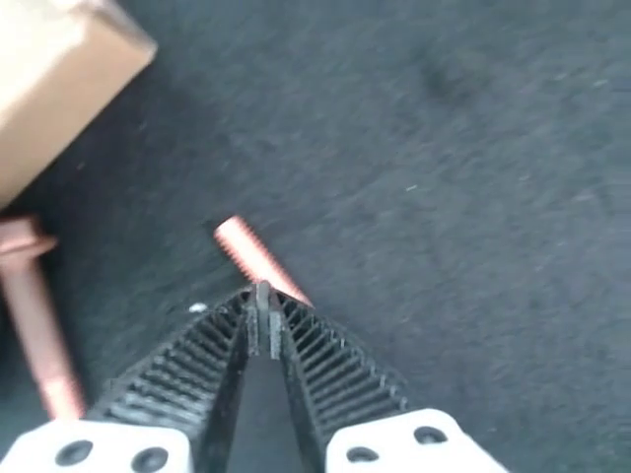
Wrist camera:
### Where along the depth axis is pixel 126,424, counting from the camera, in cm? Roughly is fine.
8 cm.

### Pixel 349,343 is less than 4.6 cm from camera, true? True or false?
False.

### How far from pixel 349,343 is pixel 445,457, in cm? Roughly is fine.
4 cm.

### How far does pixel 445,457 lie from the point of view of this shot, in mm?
72 mm.

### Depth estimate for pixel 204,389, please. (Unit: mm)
88 mm.

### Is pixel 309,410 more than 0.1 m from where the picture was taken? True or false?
False.

